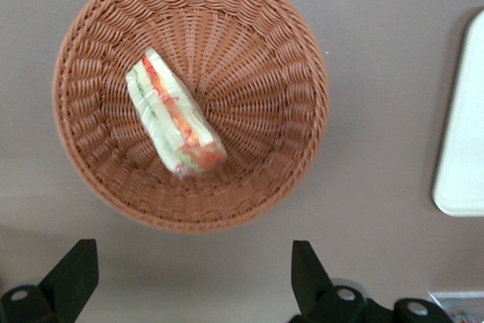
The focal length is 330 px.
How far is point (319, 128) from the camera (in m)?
0.356
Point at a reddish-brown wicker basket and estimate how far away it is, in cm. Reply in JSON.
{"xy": [279, 75], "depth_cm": 38.6}
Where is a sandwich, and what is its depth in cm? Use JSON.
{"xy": [173, 117], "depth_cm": 30.2}
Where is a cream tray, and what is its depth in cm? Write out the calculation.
Pixel: (468, 135)
Opposite edges: (461, 45), (461, 216)
Span in the image = 216 - 45 = 171 px
Real span ~ 22.8 cm
Depth = focal length * real span / span in the image = 330 * 22.8 / 171 = 44.0 cm
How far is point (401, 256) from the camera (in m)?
0.472
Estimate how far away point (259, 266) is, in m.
0.476
